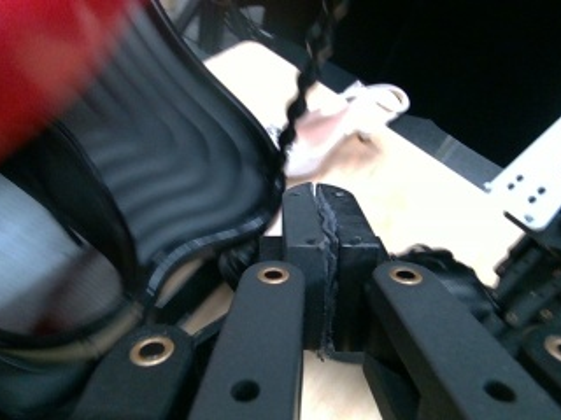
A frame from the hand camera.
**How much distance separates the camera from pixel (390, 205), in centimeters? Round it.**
about 49 cm

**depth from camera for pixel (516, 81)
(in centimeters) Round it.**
about 119 cm

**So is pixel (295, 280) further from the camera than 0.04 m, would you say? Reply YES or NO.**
YES

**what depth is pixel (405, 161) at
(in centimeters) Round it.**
about 55 cm

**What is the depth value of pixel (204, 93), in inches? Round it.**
about 13 in

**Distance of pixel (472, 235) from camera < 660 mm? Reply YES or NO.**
YES

